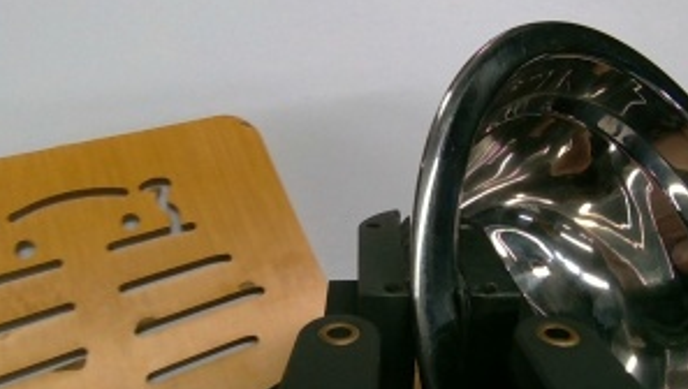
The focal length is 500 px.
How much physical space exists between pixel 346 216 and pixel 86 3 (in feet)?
0.466

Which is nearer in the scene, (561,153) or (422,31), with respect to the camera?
(561,153)

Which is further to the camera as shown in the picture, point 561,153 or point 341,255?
point 341,255

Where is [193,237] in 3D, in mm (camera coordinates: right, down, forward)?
(-51, 15, 176)

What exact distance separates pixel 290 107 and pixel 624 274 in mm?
146

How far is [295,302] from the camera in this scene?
0.567ft

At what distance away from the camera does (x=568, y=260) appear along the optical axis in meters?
0.165

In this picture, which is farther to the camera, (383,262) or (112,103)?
(112,103)

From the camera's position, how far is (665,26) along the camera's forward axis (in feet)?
1.088

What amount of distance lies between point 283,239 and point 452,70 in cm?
13.4

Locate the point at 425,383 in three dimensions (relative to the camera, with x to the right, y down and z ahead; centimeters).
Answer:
(1.2, 2.9, 7.4)

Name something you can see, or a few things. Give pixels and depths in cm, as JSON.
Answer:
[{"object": "wooden board", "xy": [68, 297], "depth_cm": 15.6}]

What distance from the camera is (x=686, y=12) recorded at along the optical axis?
348 millimetres

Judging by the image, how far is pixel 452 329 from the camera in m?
0.077

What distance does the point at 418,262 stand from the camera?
0.080 m

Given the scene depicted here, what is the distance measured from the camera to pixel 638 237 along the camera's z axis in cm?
16.5

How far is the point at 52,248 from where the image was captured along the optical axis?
0.162 meters
